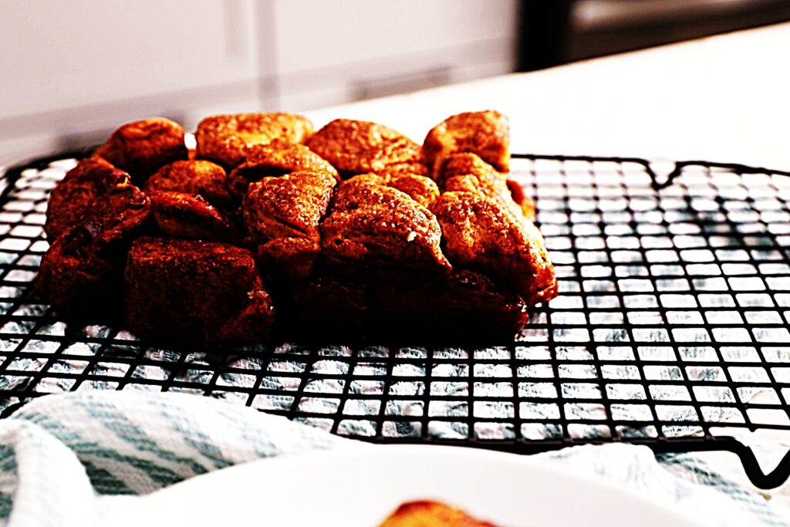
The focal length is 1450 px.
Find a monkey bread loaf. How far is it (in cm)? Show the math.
Location: (295, 233)
Endpoints: (46, 233), (540, 237)
Span in the image = sqrt((540 - 46)^2 + (237 - 233)^2) = 494 px
Actual span ≈ 20.5 cm
Distance from the camera = focal length * actual span / span in the image = 1450 * 20.5 / 494 = 60.2 cm
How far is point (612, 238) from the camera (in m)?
0.706
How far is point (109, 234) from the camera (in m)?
0.609
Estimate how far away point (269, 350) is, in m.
0.596
